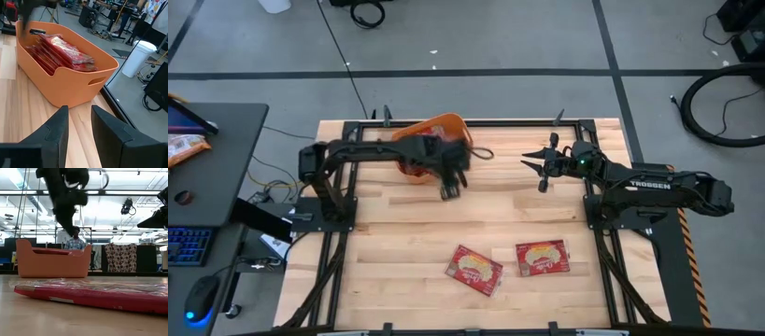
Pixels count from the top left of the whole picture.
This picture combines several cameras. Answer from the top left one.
State the distance between the gripper fingertips and the orange basket near (73, 77). Approx. 19.6 centimeters.
